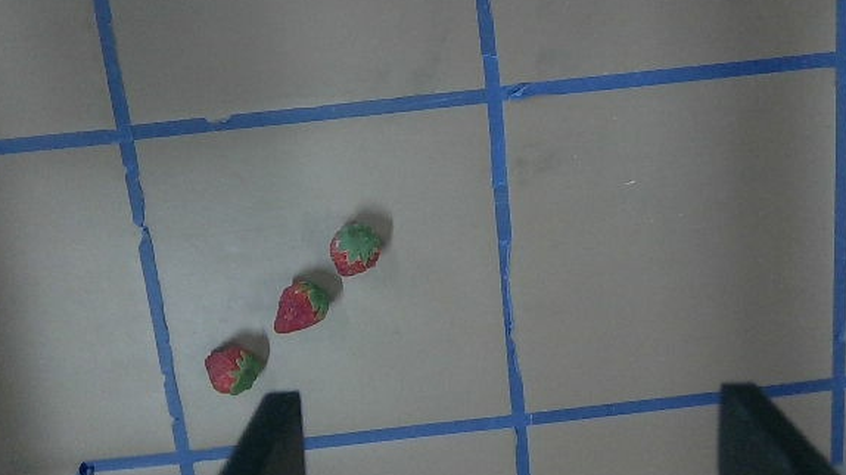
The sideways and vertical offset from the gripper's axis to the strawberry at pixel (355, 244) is 8.0 cm left and 2.9 cm down.
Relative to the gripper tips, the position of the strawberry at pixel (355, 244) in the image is higher.
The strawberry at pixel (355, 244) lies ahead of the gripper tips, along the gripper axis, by 28.6 cm.
